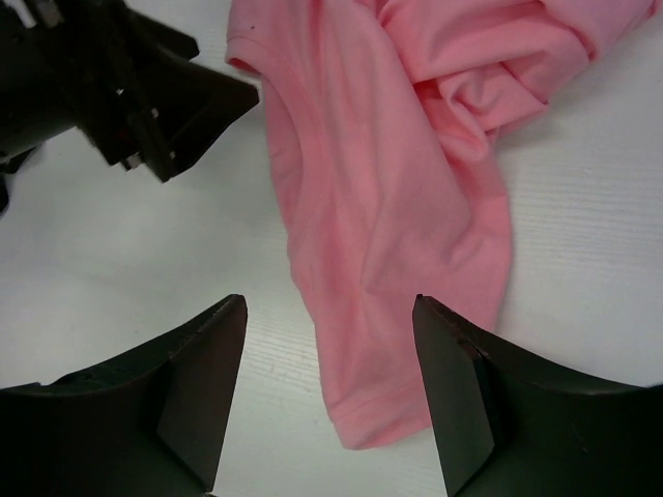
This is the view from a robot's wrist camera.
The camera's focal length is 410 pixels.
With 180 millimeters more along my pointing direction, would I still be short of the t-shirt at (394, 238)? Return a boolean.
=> False
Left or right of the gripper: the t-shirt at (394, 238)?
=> Right, I think.
